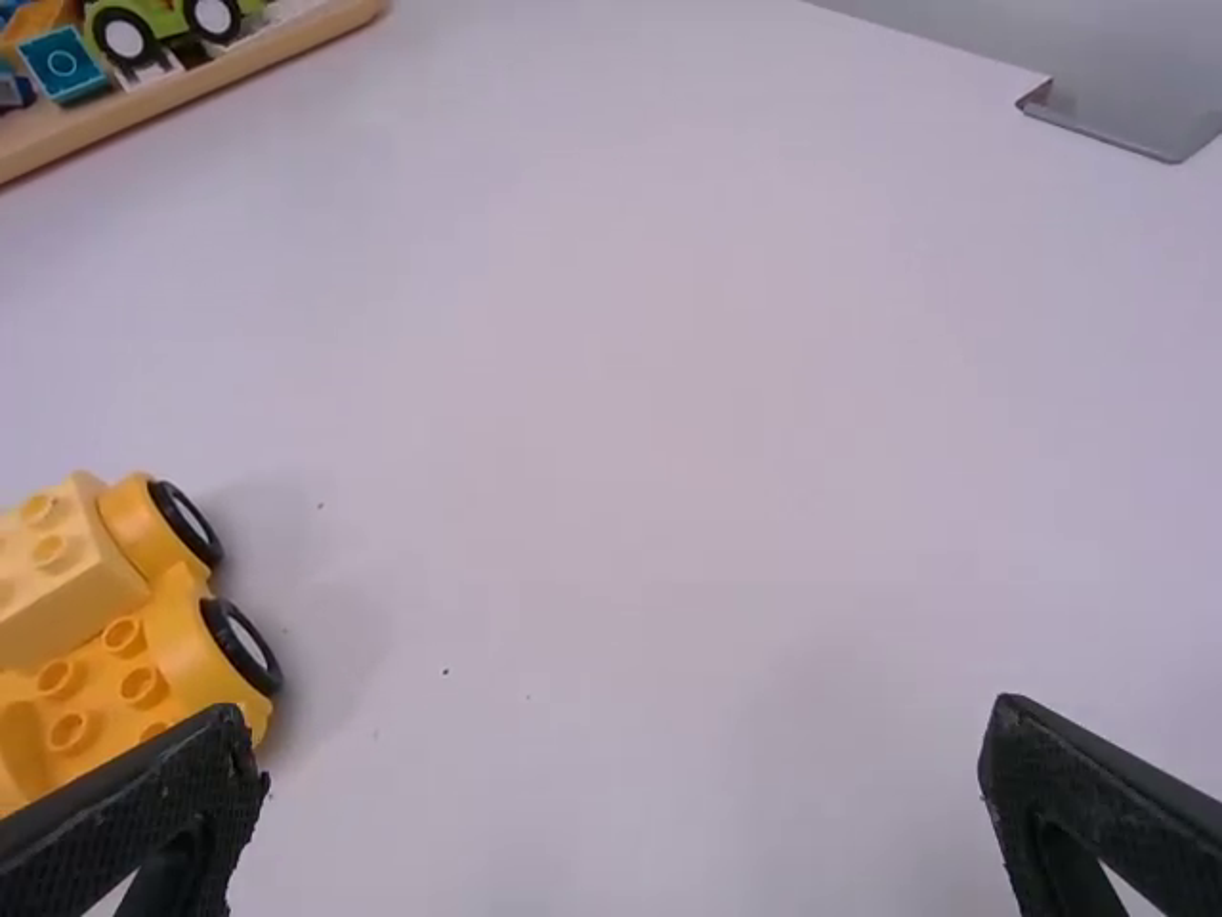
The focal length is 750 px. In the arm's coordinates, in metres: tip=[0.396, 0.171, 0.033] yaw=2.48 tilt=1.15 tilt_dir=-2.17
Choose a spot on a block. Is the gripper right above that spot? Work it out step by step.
Block: at (69, 581)
Going straight down, the gripper lands at: (668, 863)
Offset right in the picture ≈ -0.128 m
Offset up in the picture ≈ 0.052 m
Picture right, in the arm's axes = (cos(yaw), sin(yaw)) = (cos(2.48), sin(2.48)) = (-0.789, 0.614)
Picture up, in the arm's axes = (-sin(yaw), cos(yaw)) = (-0.614, -0.789)
Move = offset right × picture right + offset up × picture up = -0.128 × (-0.789, 0.614) + 0.052 × (-0.614, -0.789) = (0.069, -0.120) m
Target = tip + move = (0.396, 0.171) + (0.069, -0.120) = (0.465, 0.051) m
Length of the move = √(0.069² + (-0.120)²) = 0.138 m
Lined up (within 0.02 m)? 0.138 ≥ 0.02, so no
